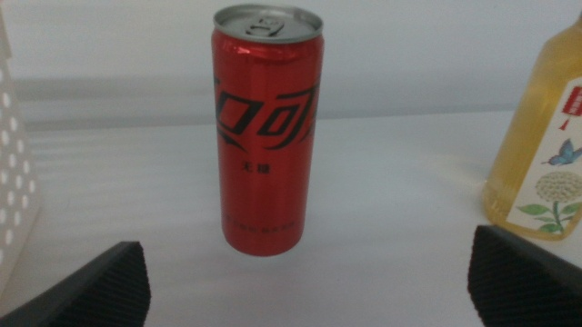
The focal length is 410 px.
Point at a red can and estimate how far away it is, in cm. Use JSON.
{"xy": [267, 39], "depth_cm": 18.1}
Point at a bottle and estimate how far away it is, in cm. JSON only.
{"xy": [532, 191], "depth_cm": 27.8}
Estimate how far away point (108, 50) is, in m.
0.39
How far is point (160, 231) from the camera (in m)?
0.28
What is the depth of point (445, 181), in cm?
35.2
